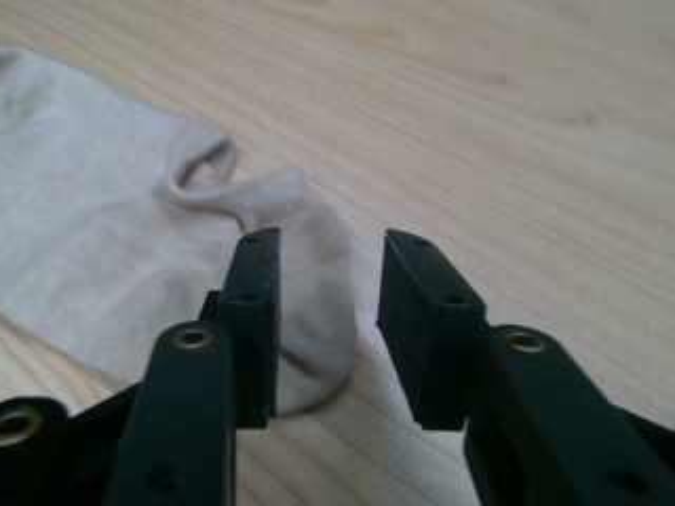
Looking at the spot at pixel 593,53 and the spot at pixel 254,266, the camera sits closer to the spot at pixel 254,266.
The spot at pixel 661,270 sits 14 centimetres from the camera.
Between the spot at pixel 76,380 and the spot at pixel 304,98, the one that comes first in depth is the spot at pixel 76,380.
